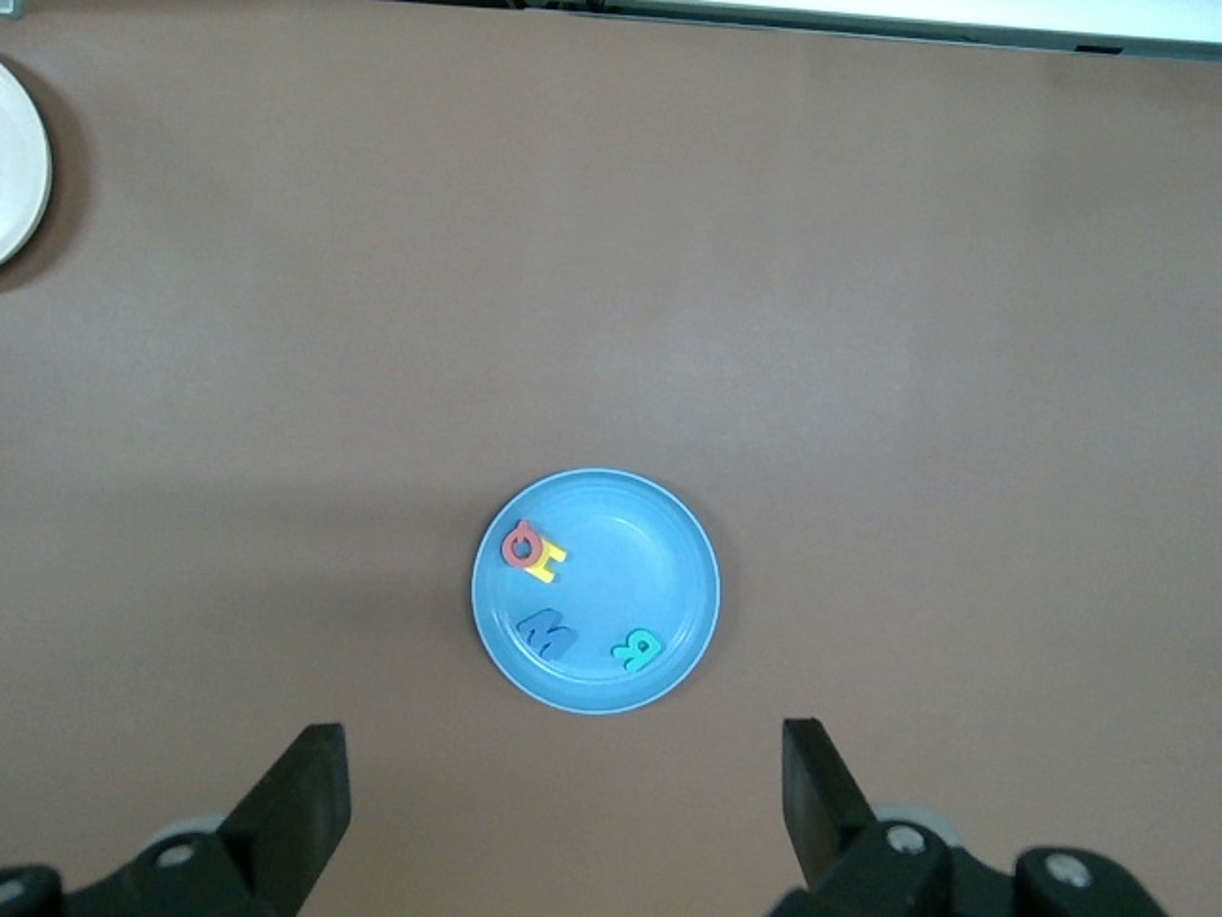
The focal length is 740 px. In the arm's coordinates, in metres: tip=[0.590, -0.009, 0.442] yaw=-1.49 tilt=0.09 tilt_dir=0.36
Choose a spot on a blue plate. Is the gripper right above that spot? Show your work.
Blue plate: at (596, 583)
Spot straight below the gripper: (611, 519)
Error right in the image ~ -0.012 m
Error up in the image ~ -0.052 m
Image right, in the arm's axes = (cos(yaw), sin(yaw)) = (cos(-1.49), sin(-1.49)) = (0.081, -0.997)
Image up, in the arm's axes = (-sin(yaw), cos(yaw)) = (0.997, 0.081)
Move = error right * image right + error up * image up = -0.012 * (0.081, -0.997) + (-0.052) * (0.997, 0.081) = (-0.053, 0.008) m
New position = tip + move = (0.590, -0.009) + (-0.053, 0.008) = (0.537, -0.001) m
Length of the move = sqrt((-0.053)**2 + 0.008**2) = 0.054 m
Lined up (within 0.02 m)? 0.054 >= 0.02, so no
